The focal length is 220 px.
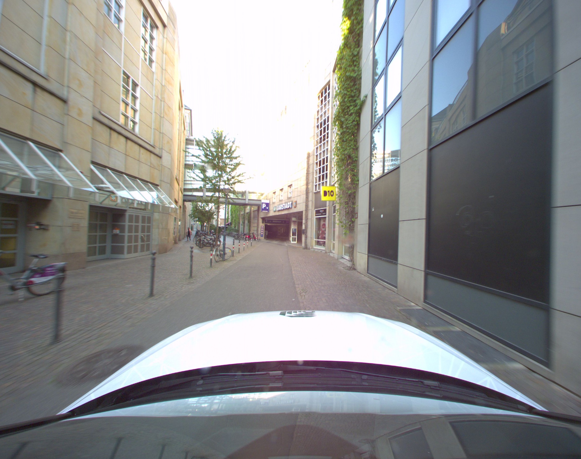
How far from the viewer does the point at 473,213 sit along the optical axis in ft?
10.5

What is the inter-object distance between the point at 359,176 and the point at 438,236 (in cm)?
482

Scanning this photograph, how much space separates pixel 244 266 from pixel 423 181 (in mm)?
7354

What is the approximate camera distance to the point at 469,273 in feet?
10.7

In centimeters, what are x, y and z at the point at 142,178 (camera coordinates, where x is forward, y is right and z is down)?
(1083, -758, -244)

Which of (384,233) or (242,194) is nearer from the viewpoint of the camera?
(384,233)

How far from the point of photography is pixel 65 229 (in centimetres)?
706

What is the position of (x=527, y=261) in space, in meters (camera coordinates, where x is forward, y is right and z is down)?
(2.45, 2.63, 0.37)

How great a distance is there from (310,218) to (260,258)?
706 cm

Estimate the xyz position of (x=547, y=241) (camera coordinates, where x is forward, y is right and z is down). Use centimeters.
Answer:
(224, 260, 13)

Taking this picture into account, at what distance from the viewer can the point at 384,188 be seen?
613 cm

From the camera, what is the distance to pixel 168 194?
13052 mm

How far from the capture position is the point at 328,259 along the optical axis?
11.7 metres

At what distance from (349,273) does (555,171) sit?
19.6ft

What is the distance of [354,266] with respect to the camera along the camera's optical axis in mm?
8695

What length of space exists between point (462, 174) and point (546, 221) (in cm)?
141

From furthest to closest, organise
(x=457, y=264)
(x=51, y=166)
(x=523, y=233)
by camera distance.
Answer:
1. (x=51, y=166)
2. (x=457, y=264)
3. (x=523, y=233)

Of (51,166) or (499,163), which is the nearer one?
(499,163)

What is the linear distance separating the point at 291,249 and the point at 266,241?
10185mm

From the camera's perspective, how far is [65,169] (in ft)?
23.1

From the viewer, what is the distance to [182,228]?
28.9 metres

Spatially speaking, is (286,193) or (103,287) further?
(286,193)

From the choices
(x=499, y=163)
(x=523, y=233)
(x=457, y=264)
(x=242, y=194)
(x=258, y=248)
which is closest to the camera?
(x=523, y=233)
